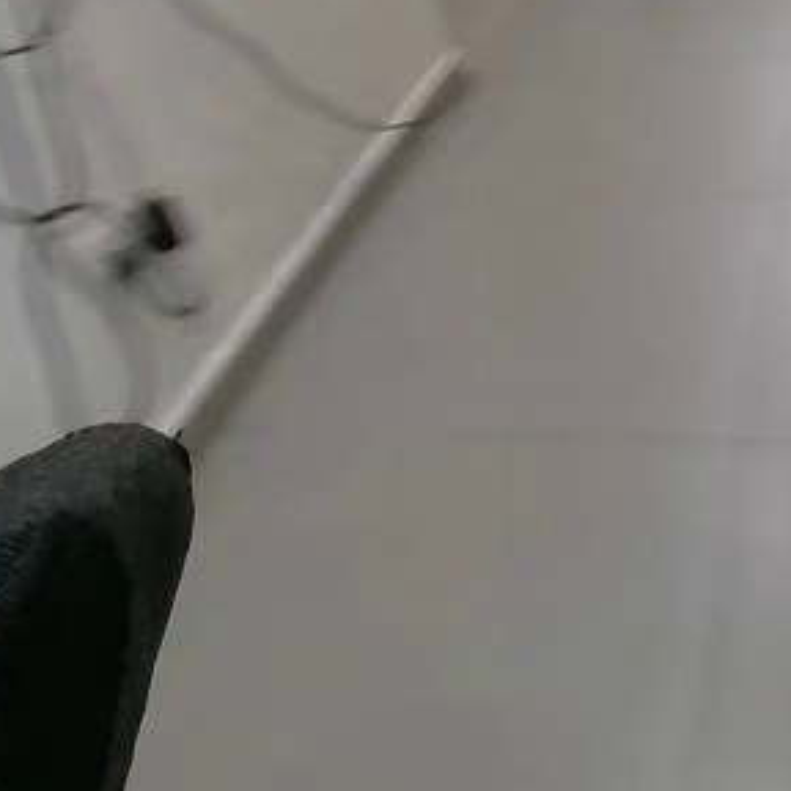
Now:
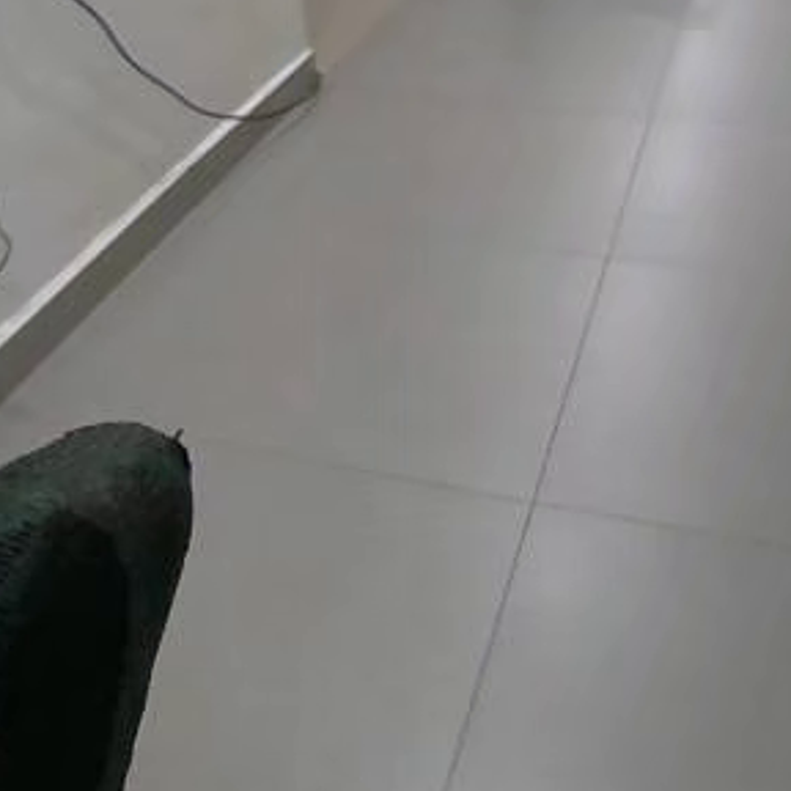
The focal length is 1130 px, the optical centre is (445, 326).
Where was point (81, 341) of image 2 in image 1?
[283, 358]
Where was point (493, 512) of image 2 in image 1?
[700, 457]
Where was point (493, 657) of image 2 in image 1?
[722, 596]
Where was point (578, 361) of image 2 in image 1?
[764, 300]
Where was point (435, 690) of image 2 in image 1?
[670, 633]
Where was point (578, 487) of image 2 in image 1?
[783, 422]
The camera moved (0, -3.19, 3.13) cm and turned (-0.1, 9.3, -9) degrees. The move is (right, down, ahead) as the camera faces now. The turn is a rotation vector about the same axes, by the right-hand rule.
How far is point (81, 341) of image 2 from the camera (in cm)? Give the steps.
In image 1: (283, 358)
Lens distortion: small
Corrected for the turn = (283, 358) rotated by (0.1, -9.3, 9) degrees = (87, 316)
Shift in y = 316 - 341 = -25 px
Pixels from centre = 316 - 326 = -10 px
Depth = (focal length * move down - pixels from centre * move ahead) / shift = (1130 * (-3.19) - (-10) * 3.13) / (-25) = (-3604.7 - (-31.3)) / (-25) = -3573.4 / (-25) = 142.9 cm
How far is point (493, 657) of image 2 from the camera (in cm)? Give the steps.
In image 1: (722, 596)
Lens distortion: small
Corrected for the turn = (722, 596) rotated by (0.1, -9.3, 9) degrees = (490, 613)
Shift in y = 613 - 657 = -44 px
Pixels from centre = 613 - 326 = 287 px
Depth = (focal length * move down - pixels from centre * move ahead) / shift = (1130 * (-3.19) - 287 * 3.13) / (-44) = (-3604.7 - 898.31) / (-44) = -4503.01 / (-44) = 102.3 cm
